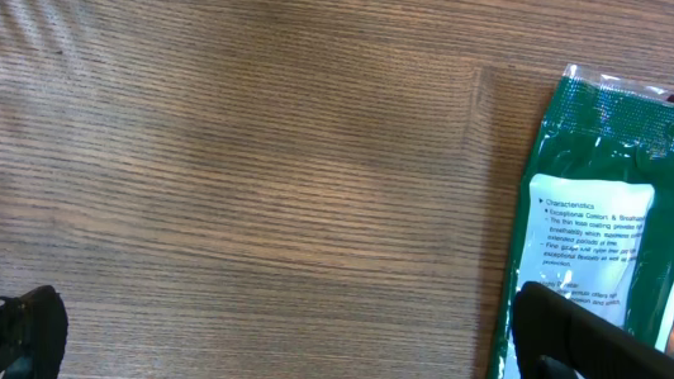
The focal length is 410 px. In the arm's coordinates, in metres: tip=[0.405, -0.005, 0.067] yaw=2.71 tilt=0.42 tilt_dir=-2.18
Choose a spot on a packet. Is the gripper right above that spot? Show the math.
Packet: pixel (608, 230)
Spot straight below the gripper: (281, 234)
Error right in the picture: about 0.149 m
Error up in the picture: about 0.001 m
Picture right, in the arm's axes = (cos(yaw), sin(yaw)) = (cos(2.71), sin(2.71)) = (-0.908, 0.418)
Picture up, in the arm's axes = (-sin(yaw), cos(yaw)) = (-0.418, -0.908)
Move = error right * picture right + error up * picture up = 0.149 * (-0.908, 0.418) + 0.001 * (-0.418, -0.908) = (-0.136, 0.061) m
Target = tip + move = (0.405, -0.005) + (-0.136, 0.061) = (0.269, 0.056) m
Length of the move = sqrt((-0.136)^2 + 0.061^2) = 0.149 m
Lined up (within 0.02 m)? 0.149 >= 0.02, so no
